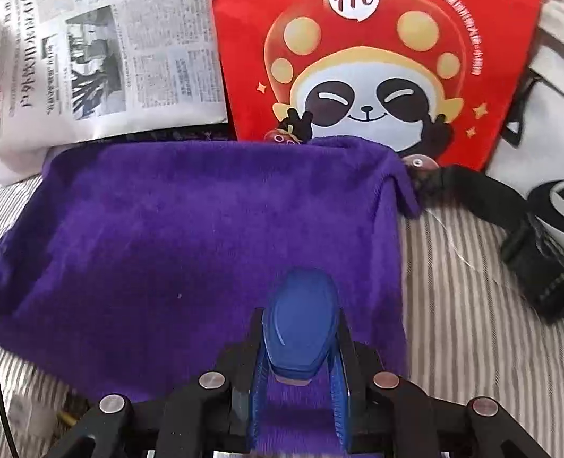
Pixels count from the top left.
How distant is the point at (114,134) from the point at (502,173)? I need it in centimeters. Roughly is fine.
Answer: Straight line: 35 cm.
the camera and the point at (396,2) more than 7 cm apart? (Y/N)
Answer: Y
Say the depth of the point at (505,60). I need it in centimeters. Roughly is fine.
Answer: Looks like 17 cm.
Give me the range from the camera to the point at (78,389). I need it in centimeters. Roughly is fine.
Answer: Approximately 17 cm.
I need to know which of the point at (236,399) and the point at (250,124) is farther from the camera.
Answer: The point at (250,124).
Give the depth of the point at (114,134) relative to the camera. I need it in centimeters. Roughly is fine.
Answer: Approximately 27 cm.
